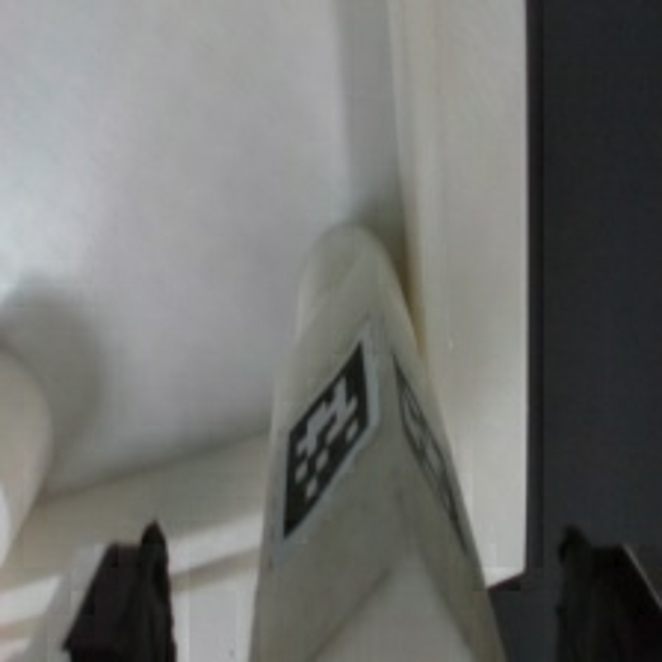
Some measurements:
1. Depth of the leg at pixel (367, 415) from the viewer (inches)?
~3.3 in.
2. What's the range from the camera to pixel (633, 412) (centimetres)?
~16.7 cm.
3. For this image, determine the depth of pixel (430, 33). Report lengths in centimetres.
~10.4 cm.
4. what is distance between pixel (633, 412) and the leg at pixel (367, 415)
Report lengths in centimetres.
~13.1 cm.
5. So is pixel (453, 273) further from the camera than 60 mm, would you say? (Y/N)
Y.
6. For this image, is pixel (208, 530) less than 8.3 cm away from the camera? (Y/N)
N.
